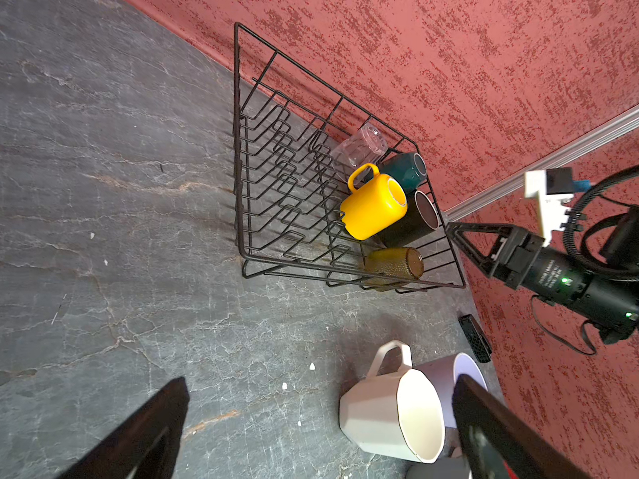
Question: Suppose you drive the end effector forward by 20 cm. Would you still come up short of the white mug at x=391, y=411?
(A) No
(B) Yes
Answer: (A)

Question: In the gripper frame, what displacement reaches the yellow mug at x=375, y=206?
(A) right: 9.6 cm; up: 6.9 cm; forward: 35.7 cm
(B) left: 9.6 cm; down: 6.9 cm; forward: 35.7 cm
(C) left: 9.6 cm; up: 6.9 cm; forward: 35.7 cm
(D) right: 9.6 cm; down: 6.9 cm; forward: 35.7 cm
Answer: (D)

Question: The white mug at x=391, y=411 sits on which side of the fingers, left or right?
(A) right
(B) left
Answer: (A)

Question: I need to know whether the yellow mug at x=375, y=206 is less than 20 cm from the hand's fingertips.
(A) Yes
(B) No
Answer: (B)

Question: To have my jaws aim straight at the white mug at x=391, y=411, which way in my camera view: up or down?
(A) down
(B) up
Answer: (A)

